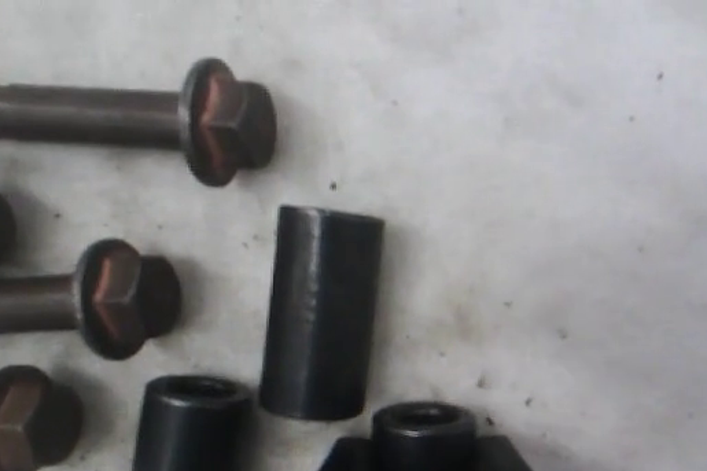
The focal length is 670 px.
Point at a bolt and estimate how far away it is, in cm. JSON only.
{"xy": [118, 298], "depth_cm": 10.8}
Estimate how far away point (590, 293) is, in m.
0.119
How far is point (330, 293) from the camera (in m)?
0.107
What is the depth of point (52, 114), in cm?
11.3
